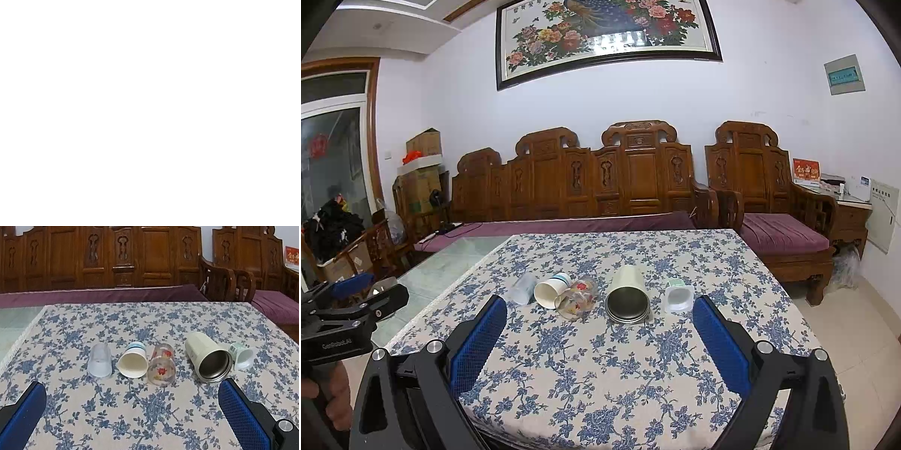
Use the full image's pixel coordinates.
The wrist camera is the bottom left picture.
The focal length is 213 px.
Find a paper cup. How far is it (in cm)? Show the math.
Pixel: (132, 359)
Endpoints: (124, 352), (147, 369)
Size in the image = sqrt((147 - 124)^2 + (369 - 352)^2) = 29 px
Physical size ≈ 6.8 cm
Depth = focal length * physical size / size in the image = 213 * 6.8 / 29 = 49.9 cm
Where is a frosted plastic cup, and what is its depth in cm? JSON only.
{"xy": [99, 362], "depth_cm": 49.3}
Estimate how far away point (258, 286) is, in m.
1.541
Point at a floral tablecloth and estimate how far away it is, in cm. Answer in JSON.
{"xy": [133, 432], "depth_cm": 35.7}
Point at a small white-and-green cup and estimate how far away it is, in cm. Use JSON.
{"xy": [241, 354], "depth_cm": 51.0}
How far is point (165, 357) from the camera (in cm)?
47.6
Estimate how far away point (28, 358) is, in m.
0.568
